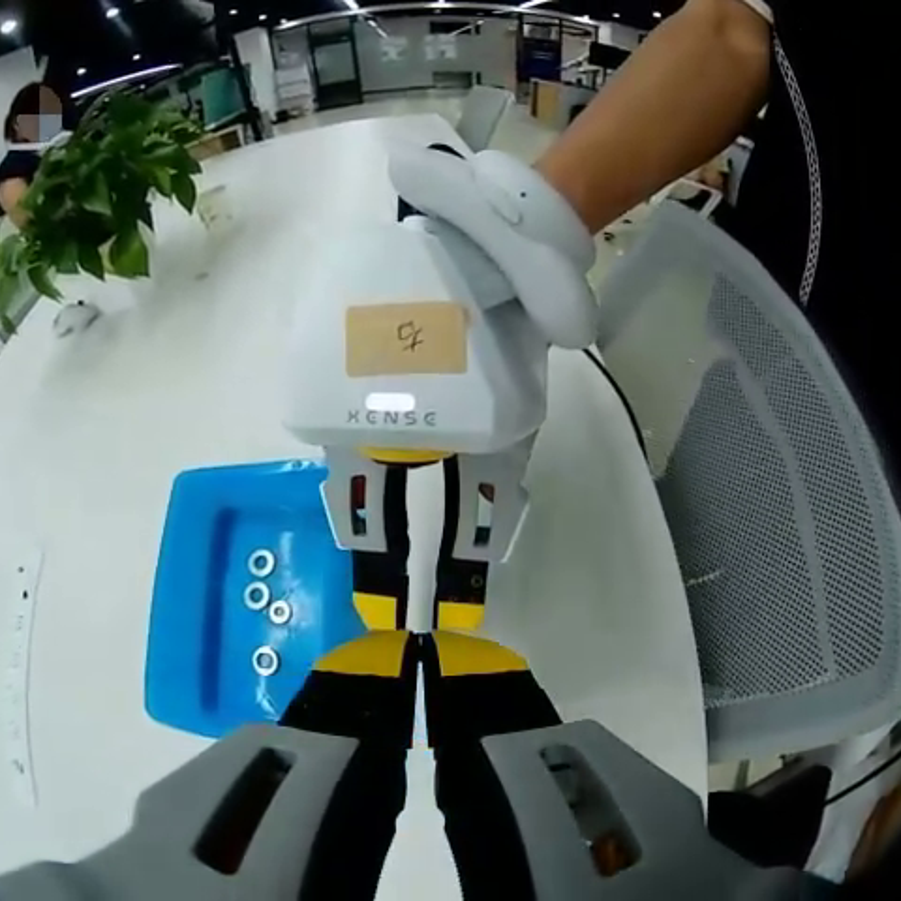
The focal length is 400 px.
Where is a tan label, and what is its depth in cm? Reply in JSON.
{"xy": [410, 338], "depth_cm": 7.9}
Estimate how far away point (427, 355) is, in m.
0.08
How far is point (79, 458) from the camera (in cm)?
32.0
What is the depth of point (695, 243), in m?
0.25
